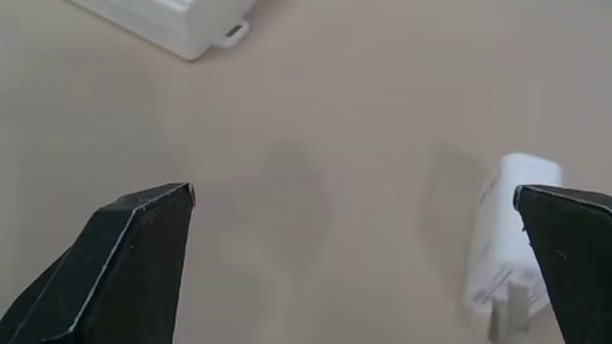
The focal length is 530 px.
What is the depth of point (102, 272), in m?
0.07
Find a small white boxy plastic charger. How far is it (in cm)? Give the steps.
Location: (505, 289)
Endpoints: (501, 343), (522, 155)
Size in the image = √((522 − 501)² + (343 − 155)²) = 189 px
Actual size ≈ 6.6 cm
Depth = focal length × actual size / size in the image = 530 × 6.6 / 189 = 18.5 cm
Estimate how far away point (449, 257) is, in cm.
20.1
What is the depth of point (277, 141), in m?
0.23
